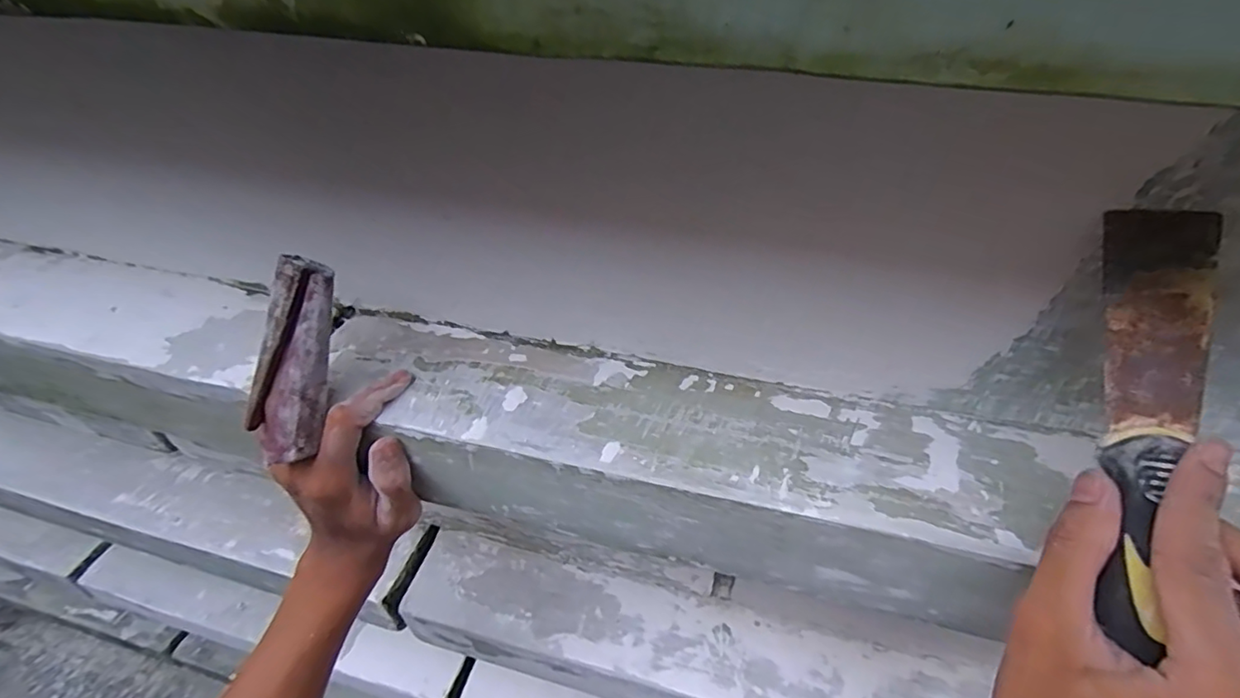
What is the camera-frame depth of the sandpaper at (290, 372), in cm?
30.5
